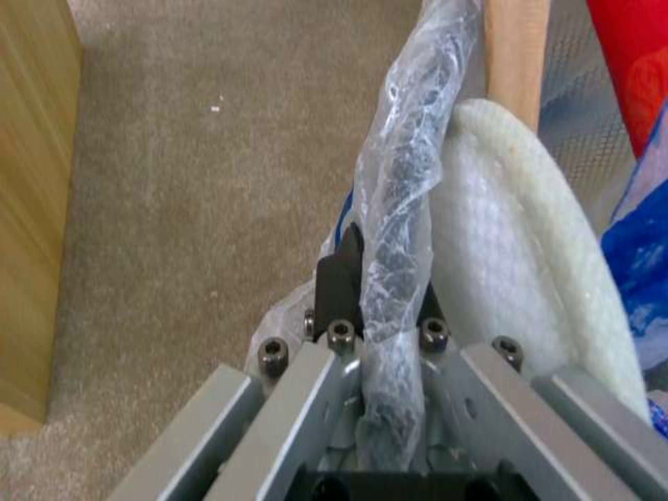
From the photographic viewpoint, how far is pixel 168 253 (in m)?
0.37

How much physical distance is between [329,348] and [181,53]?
52.5cm

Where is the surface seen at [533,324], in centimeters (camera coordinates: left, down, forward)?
(-5.7, 1.5, 9.8)

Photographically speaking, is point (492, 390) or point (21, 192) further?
point (21, 192)

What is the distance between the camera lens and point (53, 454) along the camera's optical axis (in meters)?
0.28

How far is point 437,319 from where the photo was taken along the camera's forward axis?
10.7 centimetres

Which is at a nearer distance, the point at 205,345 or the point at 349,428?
the point at 349,428

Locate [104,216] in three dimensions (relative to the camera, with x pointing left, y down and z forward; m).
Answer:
(0.253, -0.031, 0.373)

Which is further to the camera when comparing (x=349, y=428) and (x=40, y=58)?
(x=40, y=58)

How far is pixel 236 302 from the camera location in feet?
1.19

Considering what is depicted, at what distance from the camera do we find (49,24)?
1.220ft

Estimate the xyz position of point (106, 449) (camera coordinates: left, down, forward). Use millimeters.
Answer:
(192, 125, 286)

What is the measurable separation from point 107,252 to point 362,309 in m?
0.35

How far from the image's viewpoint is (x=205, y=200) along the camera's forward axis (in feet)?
1.34

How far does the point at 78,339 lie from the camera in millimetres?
316

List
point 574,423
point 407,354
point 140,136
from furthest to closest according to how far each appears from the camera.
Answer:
1. point 140,136
2. point 407,354
3. point 574,423

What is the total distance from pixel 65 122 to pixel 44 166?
0.277 feet

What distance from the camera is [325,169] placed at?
463 millimetres

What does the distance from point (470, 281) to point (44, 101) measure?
0.42 m

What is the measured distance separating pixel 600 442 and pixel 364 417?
0.176 feet

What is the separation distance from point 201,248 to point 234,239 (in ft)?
0.12

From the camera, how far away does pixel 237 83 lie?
0.50 meters

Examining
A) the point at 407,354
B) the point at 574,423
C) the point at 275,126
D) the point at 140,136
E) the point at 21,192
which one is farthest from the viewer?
the point at 275,126
